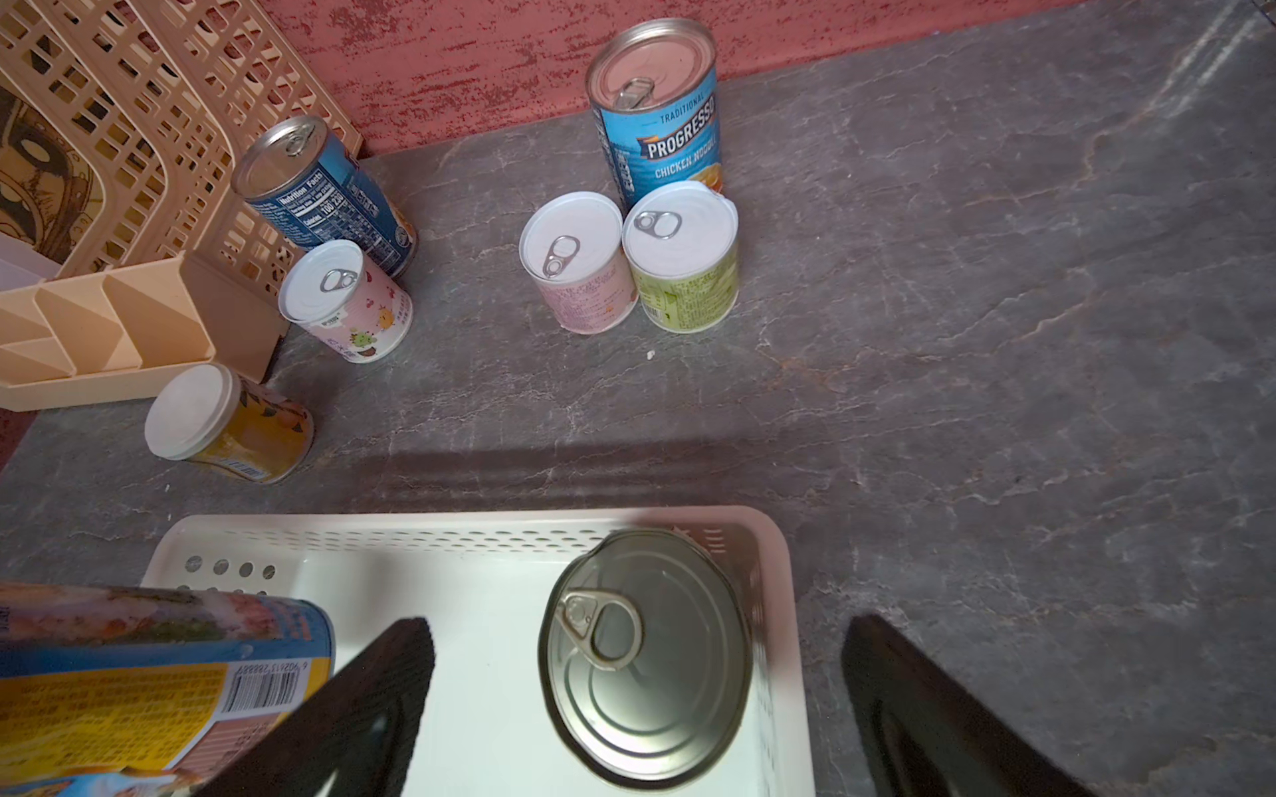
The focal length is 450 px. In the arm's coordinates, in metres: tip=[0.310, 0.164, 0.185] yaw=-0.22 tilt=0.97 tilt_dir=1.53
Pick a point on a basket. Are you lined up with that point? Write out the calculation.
Basket: pixel (467, 571)
Spot straight below the gripper: (681, 646)
Error right in the image ≈ -0.154 m
Error up in the image ≈ 0.038 m
Image right, in the arm's axes = (cos(yaw), sin(yaw)) = (cos(-0.22), sin(-0.22)) = (0.976, -0.218)
Image up, in the arm's axes = (-sin(yaw), cos(yaw)) = (0.218, 0.976)
Move = error right × image right + error up × image up = -0.154 × (0.976, -0.218) + 0.038 × (0.218, 0.976) = (-0.142, 0.071) m
Goal = tip + move = (0.310, 0.164) + (-0.142, 0.071) = (0.168, 0.235) m
Length of the move = √((-0.142)² + 0.071²) = 0.159 m
Lined up (within 0.02 m)? 0.159 ≥ 0.02, so no
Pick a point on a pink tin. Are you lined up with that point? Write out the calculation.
Pink tin: pixel (339, 297)
Spot straight below the gripper: (681, 646)
Error right in the image ≈ -0.261 m
Error up in the image ≈ 0.217 m
Image right, in the arm's axes = (cos(yaw), sin(yaw)) = (cos(-0.22), sin(-0.22)) = (0.976, -0.218)
Image up, in the arm's axes = (-sin(yaw), cos(yaw)) = (0.218, 0.976)
Move = error right × image right + error up × image up = -0.261 × (0.976, -0.218) + 0.217 × (0.218, 0.976) = (-0.207, 0.269) m
Goal = tip + move = (0.310, 0.164) + (-0.207, 0.269) = (0.103, 0.433) m
Length of the move = √((-0.207)² + 0.269²) = 0.339 m
Lined up (within 0.02 m)? 0.339 ≥ 0.02, so no
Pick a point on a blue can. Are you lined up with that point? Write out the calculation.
Blue can: pixel (299, 178)
Spot straight below the gripper: (681, 646)
Error right in the image ≈ -0.272 m
Error up in the image ≈ 0.283 m
Image right, in the arm's axes = (cos(yaw), sin(yaw)) = (cos(-0.22), sin(-0.22)) = (0.976, -0.218)
Image up, in the arm's axes = (-sin(yaw), cos(yaw)) = (0.218, 0.976)
Move = error right × image right + error up × image up = -0.272 × (0.976, -0.218) + 0.283 × (0.218, 0.976) = (-0.204, 0.336) m
Goal = tip + move = (0.310, 0.164) + (-0.204, 0.336) = (0.106, 0.500) m
Length of the move = √((-0.204)² + 0.336²) = 0.393 m
Lined up (within 0.02 m)? 0.393 ≥ 0.02, so no
